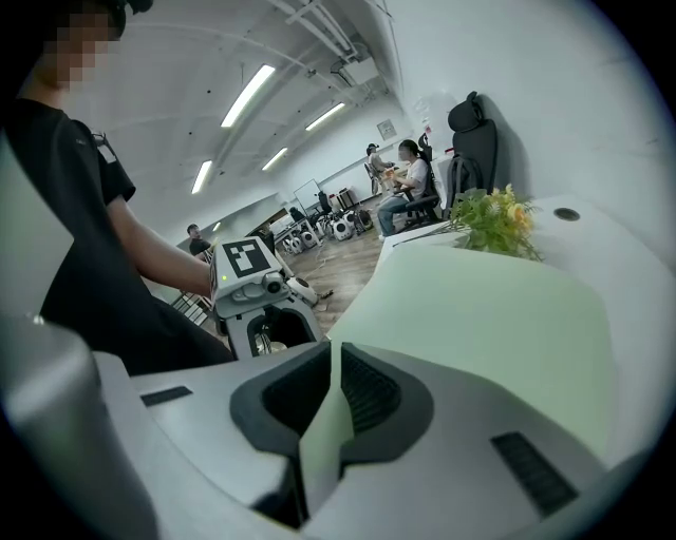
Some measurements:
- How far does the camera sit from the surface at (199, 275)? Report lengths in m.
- 0.211 m or so.
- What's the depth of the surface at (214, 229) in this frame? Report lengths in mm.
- 4455 mm, roughly.
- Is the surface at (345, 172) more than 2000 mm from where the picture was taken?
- Yes
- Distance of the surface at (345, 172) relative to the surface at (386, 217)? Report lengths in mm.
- Somewhere around 3975 mm.
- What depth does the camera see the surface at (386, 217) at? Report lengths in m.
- About 1.964 m.
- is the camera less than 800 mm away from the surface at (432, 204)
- No
